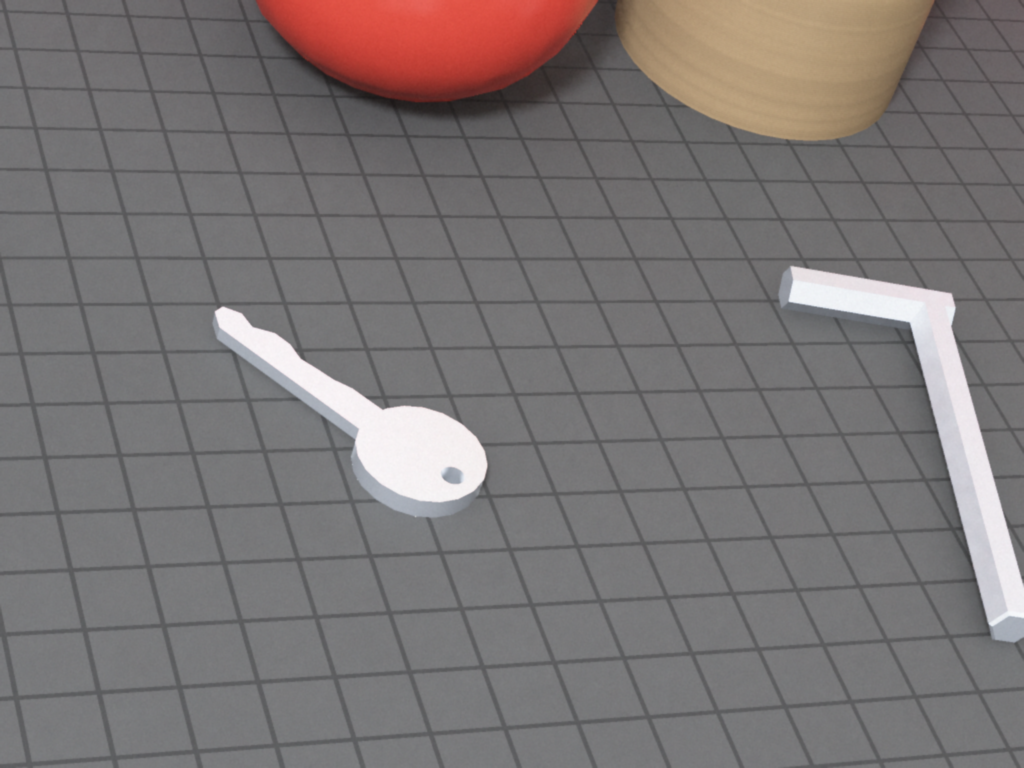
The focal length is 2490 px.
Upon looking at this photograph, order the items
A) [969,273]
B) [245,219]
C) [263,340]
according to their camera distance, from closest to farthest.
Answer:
[263,340]
[245,219]
[969,273]

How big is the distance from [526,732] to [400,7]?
0.448 feet

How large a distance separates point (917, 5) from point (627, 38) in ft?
0.192

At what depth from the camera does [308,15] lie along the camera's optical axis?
439mm

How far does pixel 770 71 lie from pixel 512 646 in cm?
15.7

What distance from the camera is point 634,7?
49.8 cm

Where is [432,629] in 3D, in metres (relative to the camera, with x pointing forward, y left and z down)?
(0.372, 0.012, 0.037)

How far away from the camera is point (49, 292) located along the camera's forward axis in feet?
1.329

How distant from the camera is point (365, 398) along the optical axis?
401 millimetres

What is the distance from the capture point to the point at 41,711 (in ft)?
1.122

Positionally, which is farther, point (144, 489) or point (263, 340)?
point (263, 340)

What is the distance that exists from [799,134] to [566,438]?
4.41 inches

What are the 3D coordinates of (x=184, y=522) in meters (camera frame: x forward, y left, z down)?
(0.375, 0.049, 0.021)

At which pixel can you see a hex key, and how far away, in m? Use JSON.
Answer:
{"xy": [948, 415], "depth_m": 0.433}

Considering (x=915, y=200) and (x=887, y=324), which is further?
(x=915, y=200)

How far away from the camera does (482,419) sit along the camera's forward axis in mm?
409

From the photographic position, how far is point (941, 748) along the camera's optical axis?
38.1 cm

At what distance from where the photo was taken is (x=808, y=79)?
484 mm
